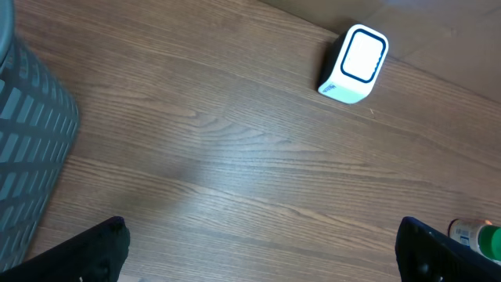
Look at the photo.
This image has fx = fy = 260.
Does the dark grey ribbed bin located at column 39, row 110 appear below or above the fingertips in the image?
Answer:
above
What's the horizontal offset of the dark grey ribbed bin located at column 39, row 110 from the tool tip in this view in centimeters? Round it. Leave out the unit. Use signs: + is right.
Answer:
-21
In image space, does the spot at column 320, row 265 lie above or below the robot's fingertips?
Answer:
below
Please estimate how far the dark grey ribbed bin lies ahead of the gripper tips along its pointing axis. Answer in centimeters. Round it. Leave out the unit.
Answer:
16
